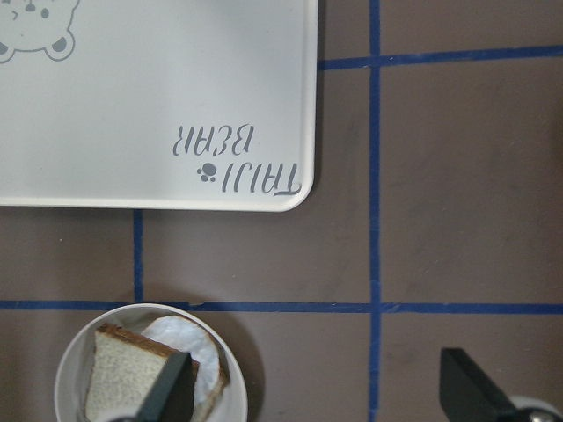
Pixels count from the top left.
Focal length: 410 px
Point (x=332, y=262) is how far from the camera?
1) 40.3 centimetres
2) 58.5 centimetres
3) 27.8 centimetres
1
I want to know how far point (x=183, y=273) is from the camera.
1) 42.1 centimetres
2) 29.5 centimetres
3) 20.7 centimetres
1
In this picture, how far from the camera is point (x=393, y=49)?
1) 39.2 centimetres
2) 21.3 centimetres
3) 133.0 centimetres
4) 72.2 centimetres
1
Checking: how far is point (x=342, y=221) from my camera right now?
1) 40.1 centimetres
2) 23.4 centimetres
1
